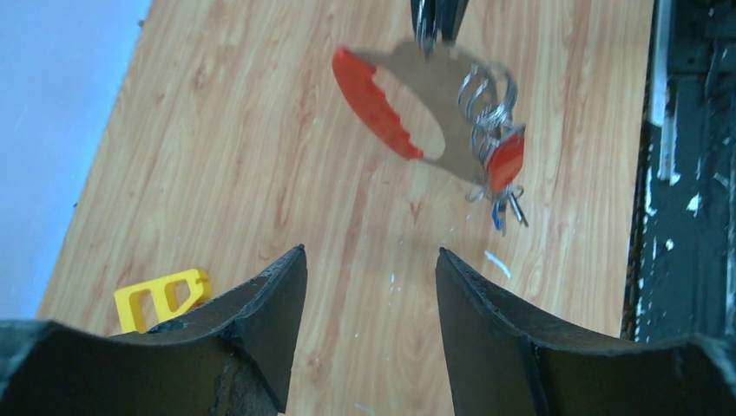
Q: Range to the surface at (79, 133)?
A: 560 mm
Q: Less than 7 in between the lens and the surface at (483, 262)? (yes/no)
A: no
